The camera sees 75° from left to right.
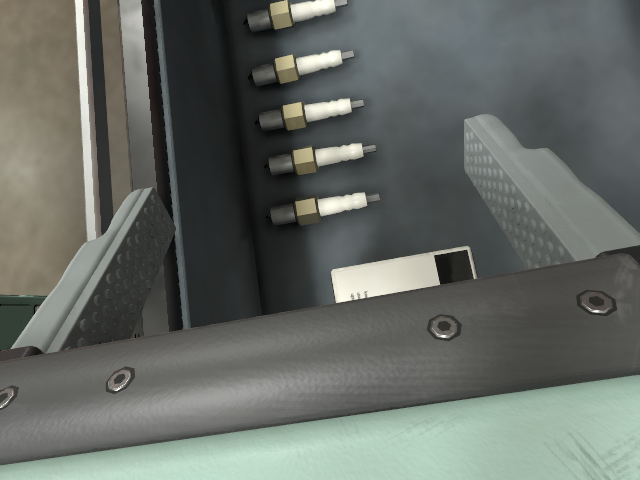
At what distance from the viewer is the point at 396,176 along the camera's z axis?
12.01 inches

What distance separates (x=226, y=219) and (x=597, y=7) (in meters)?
0.308

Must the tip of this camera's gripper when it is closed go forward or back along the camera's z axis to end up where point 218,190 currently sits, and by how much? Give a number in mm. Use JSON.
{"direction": "forward", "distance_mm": 106}

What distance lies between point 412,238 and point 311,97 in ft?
0.445

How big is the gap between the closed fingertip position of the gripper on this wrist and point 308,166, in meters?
0.153

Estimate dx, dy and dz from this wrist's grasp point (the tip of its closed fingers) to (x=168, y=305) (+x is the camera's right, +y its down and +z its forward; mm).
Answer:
(-64, 52, 34)

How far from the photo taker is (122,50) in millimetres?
210

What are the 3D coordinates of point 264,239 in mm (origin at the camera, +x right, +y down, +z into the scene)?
(-42, 0, 312)

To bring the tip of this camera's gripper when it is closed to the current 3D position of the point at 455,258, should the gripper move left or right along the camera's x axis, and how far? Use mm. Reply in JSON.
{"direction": "right", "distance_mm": 70}

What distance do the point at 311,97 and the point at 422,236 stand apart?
13.8cm

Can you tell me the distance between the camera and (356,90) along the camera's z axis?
32.0 cm

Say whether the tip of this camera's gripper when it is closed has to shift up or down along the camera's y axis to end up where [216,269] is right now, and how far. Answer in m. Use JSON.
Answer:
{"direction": "down", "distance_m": 0.039}

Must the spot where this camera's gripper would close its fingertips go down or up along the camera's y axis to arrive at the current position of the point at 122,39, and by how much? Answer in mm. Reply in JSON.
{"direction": "up", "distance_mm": 79}

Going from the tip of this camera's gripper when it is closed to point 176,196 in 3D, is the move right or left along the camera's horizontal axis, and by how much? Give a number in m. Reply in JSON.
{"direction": "left", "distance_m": 0.065}

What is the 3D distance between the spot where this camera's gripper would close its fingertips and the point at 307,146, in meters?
0.164

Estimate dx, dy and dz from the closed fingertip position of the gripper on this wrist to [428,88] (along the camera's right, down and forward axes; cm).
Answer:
(8.6, -9.2, 16.1)

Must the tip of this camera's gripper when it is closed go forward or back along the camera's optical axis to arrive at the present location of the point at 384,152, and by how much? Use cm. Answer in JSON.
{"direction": "forward", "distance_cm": 15.8}

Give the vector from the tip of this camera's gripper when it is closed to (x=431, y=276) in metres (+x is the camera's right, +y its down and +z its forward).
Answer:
(0.059, 0.040, 0.051)

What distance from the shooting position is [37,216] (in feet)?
3.844

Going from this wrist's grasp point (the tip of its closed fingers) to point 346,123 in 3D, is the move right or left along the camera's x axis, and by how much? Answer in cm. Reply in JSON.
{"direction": "right", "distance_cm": 2.4}
